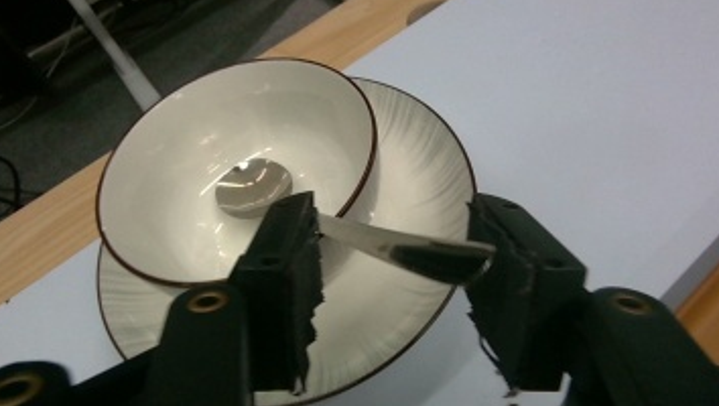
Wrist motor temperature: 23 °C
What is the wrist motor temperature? The wrist motor temperature is 23 °C.
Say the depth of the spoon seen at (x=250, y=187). About 0.213 metres.
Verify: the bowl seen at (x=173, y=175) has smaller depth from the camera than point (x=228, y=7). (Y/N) Y.
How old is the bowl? The photo can't show how old the bowl is.
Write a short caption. A metal spoon rests in a cream bowl on a matching plate, between the gripper's dark fingers.
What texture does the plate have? Fine radiating ridges
